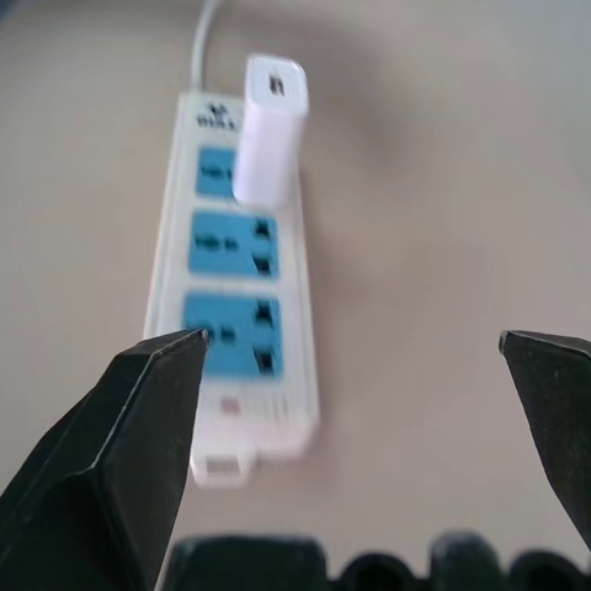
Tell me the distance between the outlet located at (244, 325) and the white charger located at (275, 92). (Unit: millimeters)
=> about 95 millimeters
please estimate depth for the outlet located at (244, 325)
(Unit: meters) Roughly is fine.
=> about 0.19 meters
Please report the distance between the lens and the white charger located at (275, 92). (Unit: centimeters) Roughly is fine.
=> about 20 centimeters
